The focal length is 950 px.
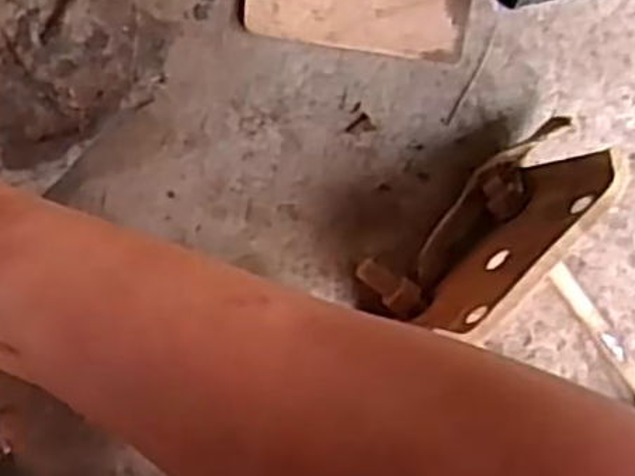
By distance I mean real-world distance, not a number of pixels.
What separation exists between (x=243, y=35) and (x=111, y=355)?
0.417 metres

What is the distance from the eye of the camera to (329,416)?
0.768 feet

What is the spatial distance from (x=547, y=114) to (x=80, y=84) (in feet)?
1.046

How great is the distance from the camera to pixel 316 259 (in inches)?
24.71

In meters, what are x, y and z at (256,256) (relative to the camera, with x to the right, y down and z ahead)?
(-0.040, 0.012, 0.619)

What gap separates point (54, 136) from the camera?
1.913 feet

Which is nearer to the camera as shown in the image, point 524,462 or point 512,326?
point 524,462

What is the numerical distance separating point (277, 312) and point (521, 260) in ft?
1.128

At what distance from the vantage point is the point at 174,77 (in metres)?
0.614

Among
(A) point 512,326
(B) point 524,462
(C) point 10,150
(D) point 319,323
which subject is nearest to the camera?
(B) point 524,462

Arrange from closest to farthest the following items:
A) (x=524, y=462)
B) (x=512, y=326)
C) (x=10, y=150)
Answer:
(x=524, y=462)
(x=10, y=150)
(x=512, y=326)

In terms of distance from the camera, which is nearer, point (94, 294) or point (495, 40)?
point (94, 294)

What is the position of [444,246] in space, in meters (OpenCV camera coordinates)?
(0.082, 0.005, 0.637)

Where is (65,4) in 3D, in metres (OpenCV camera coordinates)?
(-0.162, -0.150, 0.591)

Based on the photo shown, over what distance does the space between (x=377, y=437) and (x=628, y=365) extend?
1.544 ft

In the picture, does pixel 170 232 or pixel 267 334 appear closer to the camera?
pixel 267 334

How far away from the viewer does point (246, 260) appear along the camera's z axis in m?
0.618

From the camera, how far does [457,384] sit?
9.38 inches

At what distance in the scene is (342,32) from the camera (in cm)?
63.2

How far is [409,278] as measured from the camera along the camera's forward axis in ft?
2.041

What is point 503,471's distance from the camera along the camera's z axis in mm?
223

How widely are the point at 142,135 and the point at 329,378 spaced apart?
399 mm

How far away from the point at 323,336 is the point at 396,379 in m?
0.021
